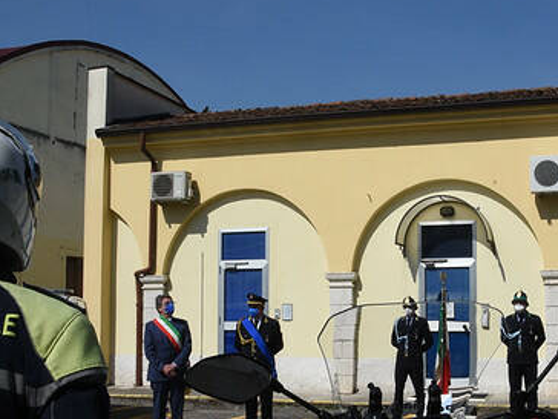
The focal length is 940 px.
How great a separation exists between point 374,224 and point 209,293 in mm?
3595

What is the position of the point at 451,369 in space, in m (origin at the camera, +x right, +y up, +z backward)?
(0.56, -0.52, -3.03)

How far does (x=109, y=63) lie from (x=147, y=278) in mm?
8843

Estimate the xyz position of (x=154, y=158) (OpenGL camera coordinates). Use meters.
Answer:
(-2.50, 1.02, -19.40)

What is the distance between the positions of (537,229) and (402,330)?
13.2 meters

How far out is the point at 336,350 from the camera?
10.8ft

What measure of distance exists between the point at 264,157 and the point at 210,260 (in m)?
2.27

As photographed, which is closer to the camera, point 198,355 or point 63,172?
point 198,355

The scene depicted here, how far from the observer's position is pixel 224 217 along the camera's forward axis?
18.7 m

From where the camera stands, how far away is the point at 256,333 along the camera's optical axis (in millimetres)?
5816

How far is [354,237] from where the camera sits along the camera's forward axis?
17.2 metres

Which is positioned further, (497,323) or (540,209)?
(540,209)

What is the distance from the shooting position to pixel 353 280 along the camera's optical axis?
1718cm

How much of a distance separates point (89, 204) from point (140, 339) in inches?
119

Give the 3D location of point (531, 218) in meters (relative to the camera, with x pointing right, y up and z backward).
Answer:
(4.39, -0.16, -16.12)

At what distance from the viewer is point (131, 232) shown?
19.5 metres

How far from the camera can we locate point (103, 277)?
19.3 metres

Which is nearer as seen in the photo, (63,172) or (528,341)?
(528,341)

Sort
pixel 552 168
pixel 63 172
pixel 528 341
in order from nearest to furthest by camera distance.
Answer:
pixel 528 341, pixel 552 168, pixel 63 172

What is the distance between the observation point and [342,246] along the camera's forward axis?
17296mm

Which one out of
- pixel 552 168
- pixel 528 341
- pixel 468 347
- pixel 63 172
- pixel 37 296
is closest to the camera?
pixel 37 296

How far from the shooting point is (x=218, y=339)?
59.6ft

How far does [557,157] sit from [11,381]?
14.8 meters
